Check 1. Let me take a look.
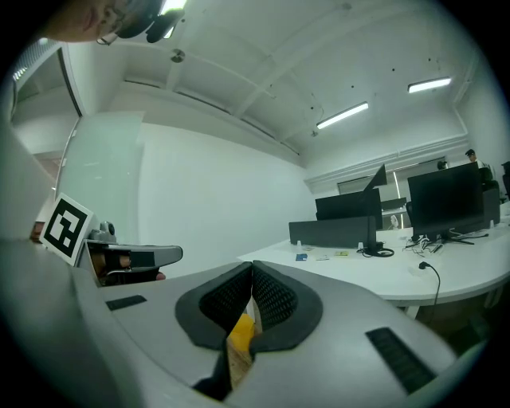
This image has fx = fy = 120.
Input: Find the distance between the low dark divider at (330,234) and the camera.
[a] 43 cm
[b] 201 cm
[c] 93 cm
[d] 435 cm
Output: c
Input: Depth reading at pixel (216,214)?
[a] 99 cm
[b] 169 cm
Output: b
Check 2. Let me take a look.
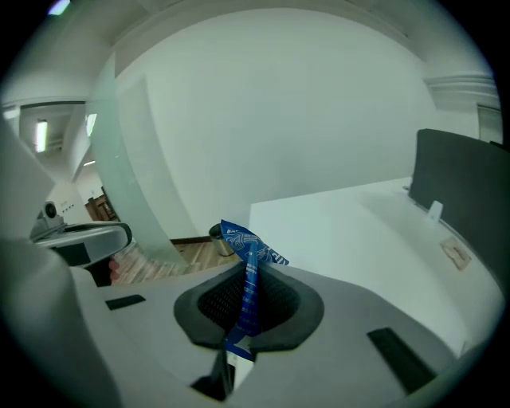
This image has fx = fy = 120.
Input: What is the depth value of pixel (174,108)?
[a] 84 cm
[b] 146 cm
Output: a
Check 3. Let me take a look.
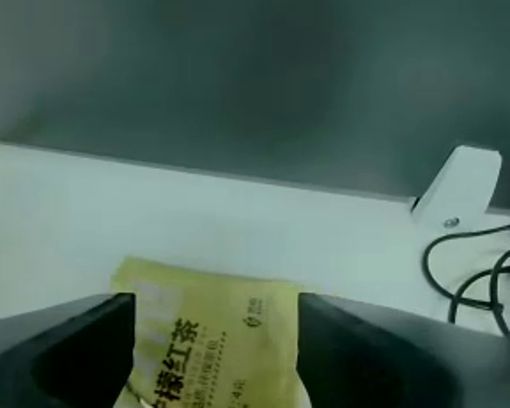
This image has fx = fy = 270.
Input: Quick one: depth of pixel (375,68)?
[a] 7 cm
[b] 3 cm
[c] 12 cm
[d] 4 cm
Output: c
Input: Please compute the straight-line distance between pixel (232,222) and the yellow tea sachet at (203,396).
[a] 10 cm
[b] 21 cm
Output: a
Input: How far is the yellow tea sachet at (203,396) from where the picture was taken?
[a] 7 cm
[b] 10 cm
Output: b
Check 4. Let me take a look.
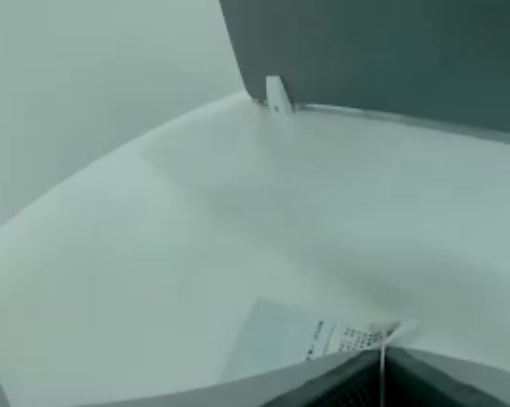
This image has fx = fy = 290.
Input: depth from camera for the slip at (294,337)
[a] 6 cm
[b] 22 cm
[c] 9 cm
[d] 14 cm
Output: d
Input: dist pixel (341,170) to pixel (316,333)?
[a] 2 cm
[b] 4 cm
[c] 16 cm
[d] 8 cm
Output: c
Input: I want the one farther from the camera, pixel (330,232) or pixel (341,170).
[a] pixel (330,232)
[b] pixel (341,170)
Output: b
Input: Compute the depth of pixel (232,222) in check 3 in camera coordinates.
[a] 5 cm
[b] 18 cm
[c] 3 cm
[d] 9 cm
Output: b
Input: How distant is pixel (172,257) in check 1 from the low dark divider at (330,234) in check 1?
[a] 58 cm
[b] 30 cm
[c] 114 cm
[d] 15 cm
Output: c
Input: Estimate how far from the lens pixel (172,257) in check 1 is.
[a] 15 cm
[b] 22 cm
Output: a
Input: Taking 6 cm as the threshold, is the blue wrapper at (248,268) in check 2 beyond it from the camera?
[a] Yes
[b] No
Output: a
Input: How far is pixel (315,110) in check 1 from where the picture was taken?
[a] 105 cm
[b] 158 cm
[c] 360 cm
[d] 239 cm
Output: d
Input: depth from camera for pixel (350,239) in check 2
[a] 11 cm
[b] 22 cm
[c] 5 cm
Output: b
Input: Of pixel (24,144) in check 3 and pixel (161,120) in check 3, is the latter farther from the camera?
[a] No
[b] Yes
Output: a
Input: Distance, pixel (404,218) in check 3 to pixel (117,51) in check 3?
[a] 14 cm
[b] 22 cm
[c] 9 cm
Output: b
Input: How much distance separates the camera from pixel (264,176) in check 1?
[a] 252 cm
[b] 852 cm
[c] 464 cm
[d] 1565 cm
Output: a
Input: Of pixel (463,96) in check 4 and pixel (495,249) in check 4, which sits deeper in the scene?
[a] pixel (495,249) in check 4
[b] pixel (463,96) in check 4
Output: b
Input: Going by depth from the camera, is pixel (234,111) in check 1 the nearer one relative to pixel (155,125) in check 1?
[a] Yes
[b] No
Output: b
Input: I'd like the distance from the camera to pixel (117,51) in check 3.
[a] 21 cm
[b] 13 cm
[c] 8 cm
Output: b
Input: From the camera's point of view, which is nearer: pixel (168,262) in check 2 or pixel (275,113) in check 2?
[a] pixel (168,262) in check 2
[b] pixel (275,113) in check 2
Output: b
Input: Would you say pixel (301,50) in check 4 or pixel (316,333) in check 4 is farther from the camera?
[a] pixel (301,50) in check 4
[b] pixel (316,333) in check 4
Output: a
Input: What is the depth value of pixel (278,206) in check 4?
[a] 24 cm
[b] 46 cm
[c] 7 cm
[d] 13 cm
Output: a
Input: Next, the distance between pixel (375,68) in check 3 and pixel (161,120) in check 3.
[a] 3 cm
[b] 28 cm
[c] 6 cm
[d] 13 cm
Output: d
